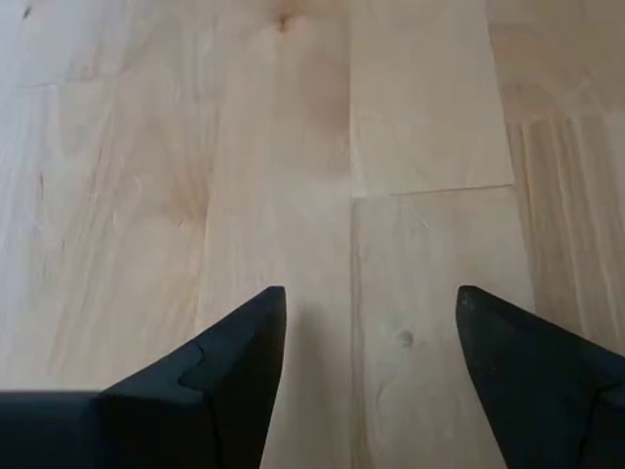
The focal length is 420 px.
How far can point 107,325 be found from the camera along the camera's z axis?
13.0cm

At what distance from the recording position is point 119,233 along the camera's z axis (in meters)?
0.141

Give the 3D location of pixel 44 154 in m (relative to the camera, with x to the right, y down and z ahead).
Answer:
(-0.100, -0.030, 0.162)

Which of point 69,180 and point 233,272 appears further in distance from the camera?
point 69,180

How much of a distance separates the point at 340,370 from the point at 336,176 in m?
0.057

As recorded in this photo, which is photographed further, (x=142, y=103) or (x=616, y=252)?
(x=142, y=103)

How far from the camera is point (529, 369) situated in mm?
71

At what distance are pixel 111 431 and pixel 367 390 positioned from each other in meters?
0.078

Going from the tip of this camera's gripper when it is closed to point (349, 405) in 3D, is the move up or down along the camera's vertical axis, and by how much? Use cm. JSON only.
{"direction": "down", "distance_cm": 2.3}

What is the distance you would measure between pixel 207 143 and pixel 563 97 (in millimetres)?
113

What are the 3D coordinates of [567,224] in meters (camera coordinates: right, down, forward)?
(0.067, -0.003, 0.108)

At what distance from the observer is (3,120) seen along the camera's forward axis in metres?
0.174

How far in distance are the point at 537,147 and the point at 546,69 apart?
0.028 meters

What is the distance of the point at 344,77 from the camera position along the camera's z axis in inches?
5.57

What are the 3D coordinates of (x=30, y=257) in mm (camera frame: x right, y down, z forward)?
(-96, 8, 146)

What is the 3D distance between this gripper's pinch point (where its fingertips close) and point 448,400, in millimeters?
29

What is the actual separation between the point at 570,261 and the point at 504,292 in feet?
0.061

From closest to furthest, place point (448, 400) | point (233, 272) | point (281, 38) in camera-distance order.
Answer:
point (448, 400) → point (233, 272) → point (281, 38)

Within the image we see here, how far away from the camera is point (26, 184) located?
159 mm

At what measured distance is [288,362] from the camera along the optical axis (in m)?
0.113

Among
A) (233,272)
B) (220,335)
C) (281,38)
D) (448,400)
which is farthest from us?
(281,38)

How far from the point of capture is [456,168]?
0.121 meters

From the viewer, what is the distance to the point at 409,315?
0.110 metres

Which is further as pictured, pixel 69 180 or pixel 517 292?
pixel 69 180

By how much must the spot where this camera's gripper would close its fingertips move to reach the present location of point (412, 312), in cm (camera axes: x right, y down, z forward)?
(1.1, 0.0, 0.1)

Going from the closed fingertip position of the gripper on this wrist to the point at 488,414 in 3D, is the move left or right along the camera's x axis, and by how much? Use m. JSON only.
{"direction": "right", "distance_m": 0.023}

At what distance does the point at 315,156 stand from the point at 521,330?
0.080 metres
